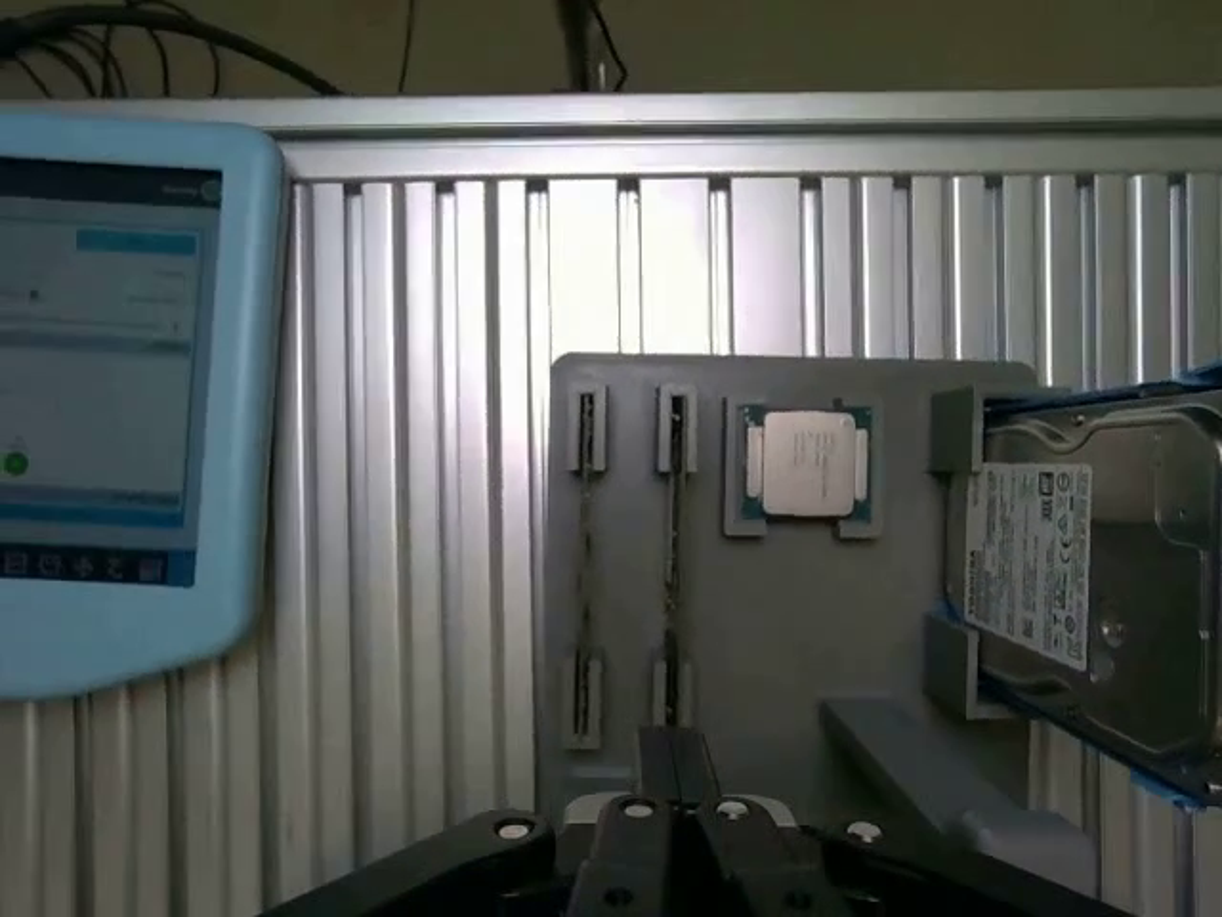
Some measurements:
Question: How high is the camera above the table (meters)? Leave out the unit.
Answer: 0.328

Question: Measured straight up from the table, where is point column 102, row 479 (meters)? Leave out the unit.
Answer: 0.035

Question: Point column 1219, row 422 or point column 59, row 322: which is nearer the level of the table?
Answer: point column 59, row 322

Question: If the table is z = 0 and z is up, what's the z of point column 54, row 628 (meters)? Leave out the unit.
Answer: 0.041

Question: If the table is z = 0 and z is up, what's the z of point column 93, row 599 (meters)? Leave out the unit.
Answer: 0.041

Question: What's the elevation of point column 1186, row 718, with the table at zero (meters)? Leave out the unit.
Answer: 0.145

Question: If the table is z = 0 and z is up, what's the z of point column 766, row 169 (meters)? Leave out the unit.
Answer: 0.000

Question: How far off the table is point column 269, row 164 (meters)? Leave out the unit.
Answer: 0.030

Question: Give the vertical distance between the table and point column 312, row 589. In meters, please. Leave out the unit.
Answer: 0.000

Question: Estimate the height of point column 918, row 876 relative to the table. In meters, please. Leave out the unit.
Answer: 0.235

